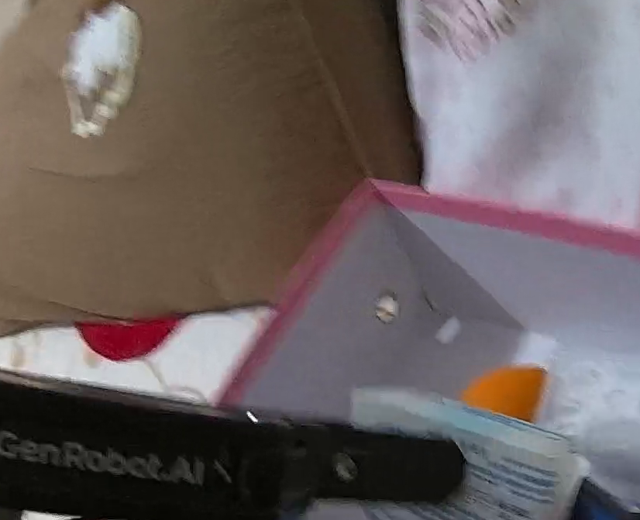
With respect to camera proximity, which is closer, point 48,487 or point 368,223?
point 48,487

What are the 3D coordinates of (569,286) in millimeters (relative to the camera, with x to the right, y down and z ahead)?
(119, 10, 259)

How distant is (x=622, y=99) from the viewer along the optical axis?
216 millimetres

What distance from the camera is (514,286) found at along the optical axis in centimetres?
28.9

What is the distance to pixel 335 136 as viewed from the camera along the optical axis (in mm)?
328

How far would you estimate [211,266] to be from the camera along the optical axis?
40.8cm

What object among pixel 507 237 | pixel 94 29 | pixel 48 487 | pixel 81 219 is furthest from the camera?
pixel 81 219

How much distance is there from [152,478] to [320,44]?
282mm

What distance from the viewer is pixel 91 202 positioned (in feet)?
1.454

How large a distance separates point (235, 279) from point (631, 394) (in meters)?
0.269

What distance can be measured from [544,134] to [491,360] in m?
0.133

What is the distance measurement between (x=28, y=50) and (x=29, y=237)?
197mm

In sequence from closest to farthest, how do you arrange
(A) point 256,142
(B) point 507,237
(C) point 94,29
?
(B) point 507,237
(A) point 256,142
(C) point 94,29

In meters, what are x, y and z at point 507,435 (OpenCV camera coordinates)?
(0.040, 0.037, 0.114)

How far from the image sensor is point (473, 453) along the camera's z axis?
0.387 feet

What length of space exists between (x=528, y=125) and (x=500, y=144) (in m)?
0.019

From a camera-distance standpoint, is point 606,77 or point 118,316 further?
point 118,316

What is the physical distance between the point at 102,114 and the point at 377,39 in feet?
0.699

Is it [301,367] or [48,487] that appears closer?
[48,487]

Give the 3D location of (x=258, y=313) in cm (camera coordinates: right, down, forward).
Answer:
(-4.5, 3.8, 41.5)

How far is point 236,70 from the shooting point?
33.0cm

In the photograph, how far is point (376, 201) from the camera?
29.3 cm

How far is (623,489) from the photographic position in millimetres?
223
